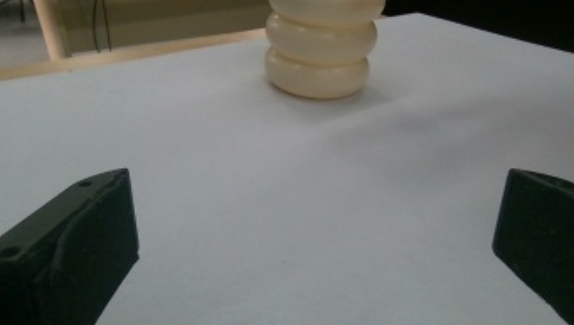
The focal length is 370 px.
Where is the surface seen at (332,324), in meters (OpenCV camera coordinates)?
(0.019, 0.070, 0.155)

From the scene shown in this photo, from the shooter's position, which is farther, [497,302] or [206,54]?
[206,54]

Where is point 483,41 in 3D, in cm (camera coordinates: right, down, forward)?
(28.7, -17.7, 54.6)

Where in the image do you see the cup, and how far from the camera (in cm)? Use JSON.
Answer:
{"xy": [324, 44], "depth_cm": 31.0}

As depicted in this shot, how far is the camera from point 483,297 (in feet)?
0.570

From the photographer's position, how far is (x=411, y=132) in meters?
0.305

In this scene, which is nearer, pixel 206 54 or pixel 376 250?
pixel 376 250

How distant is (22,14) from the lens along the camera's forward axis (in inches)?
110.86

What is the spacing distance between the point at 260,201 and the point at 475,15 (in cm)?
74.1

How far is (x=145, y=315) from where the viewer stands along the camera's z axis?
5.94 inches

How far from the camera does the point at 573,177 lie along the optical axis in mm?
268

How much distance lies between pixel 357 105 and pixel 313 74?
5.0 cm

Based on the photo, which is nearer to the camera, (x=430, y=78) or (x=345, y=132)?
(x=345, y=132)

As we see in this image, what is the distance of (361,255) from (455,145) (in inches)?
6.02

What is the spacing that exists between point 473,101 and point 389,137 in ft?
0.426

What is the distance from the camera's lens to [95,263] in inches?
2.81

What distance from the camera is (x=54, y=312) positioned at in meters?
0.059

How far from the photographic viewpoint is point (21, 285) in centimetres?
5.4
